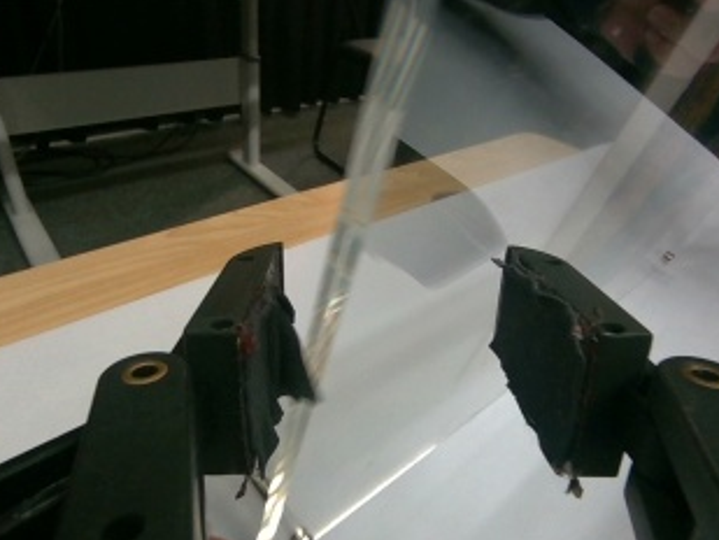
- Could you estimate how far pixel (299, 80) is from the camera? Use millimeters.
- 2349 mm
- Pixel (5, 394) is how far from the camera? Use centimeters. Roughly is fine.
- 21 cm
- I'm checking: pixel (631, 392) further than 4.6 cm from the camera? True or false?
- True
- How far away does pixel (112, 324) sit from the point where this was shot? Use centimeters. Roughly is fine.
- 25 cm
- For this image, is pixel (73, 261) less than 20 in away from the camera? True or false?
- True
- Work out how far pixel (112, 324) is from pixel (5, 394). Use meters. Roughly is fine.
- 0.06 m
